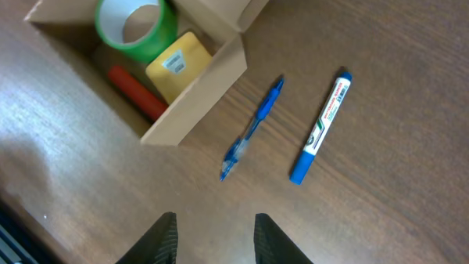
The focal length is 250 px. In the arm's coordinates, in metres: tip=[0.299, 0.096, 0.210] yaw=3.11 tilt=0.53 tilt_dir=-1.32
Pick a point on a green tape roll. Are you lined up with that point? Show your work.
Green tape roll: pixel (120, 2)
Going straight down, the gripper lands at: (246, 173)
Gap right in the picture ≈ -0.160 m
Gap up in the picture ≈ 0.219 m
Picture right, in the arm's axes = (cos(yaw), sin(yaw)) = (cos(3.11), sin(3.11)) = (-1.000, 0.032)
Picture up, in the arm's axes = (-sin(yaw), cos(yaw)) = (-0.032, -1.000)
Move = gap right · picture right + gap up · picture up = -0.160 · (-1.000, 0.032) + 0.219 · (-0.032, -1.000) = (0.153, -0.224) m
Target = tip + move = (0.299, 0.096) + (0.153, -0.224) = (0.452, -0.128) m
Distance to move = √(0.153² + (-0.224)²) = 0.271 m
Lined up (within 0.02 m)? 0.271 ≥ 0.02, so no
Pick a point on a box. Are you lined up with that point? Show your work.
Box: pixel (217, 12)
Going straight down, the gripper lands at: (246, 173)
Gap right in the picture ≈ -0.020 m
Gap up in the picture ≈ 0.151 m
Picture right, in the arm's axes = (cos(yaw), sin(yaw)) = (cos(3.11), sin(3.11)) = (-1.000, 0.032)
Picture up, in the arm's axes = (-sin(yaw), cos(yaw)) = (-0.032, -1.000)
Move = gap right · picture right + gap up · picture up = -0.020 · (-1.000, 0.032) + 0.151 · (-0.032, -1.000) = (0.015, -0.152) m
Target = tip + move = (0.299, 0.096) + (0.015, -0.152) = (0.314, -0.056) m
Distance to move = √(0.015² + (-0.152)²) = 0.153 m
Lined up (within 0.02 m)? 0.153 ≥ 0.02, so no
